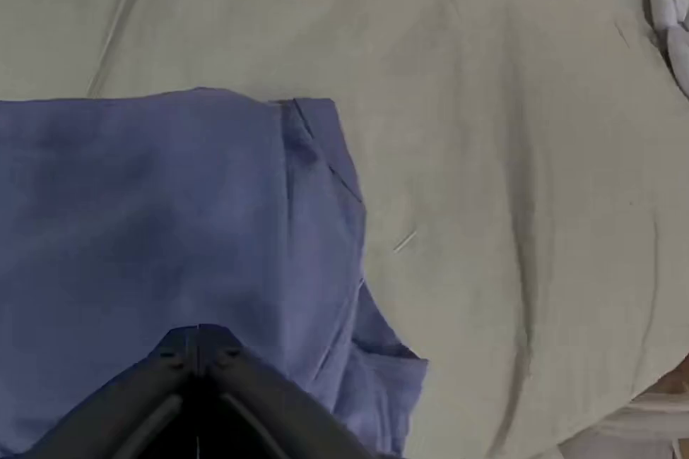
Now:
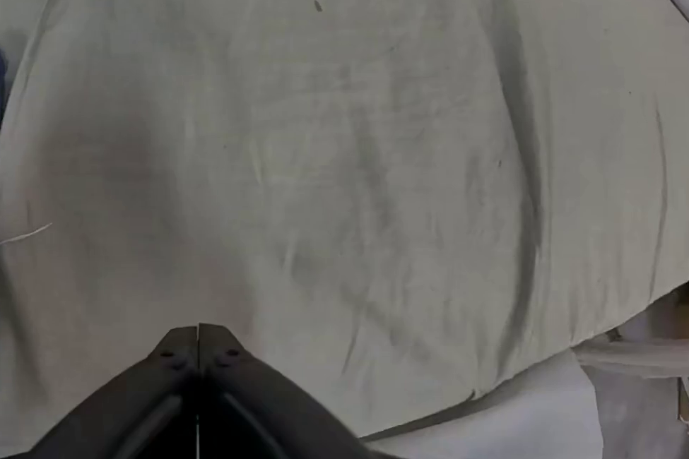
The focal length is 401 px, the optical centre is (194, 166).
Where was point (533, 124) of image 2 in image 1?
[535, 249]
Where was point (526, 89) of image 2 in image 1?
[532, 213]
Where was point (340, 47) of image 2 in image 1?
[364, 179]
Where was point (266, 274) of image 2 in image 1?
hidden
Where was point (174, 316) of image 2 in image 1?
hidden
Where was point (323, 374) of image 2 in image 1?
out of view
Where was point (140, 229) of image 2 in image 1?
hidden
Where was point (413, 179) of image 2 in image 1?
[421, 311]
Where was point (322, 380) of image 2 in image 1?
out of view
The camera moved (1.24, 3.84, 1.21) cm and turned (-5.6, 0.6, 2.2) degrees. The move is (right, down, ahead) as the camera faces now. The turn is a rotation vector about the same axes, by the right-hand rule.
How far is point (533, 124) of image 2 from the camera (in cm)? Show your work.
In image 1: (535, 249)
Lens distortion: too large to triangulate
Depth by eye ≈ 13.9 cm
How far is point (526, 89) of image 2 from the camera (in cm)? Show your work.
In image 1: (532, 213)
Lens distortion: too large to triangulate
Depth by eye ≈ 14.5 cm
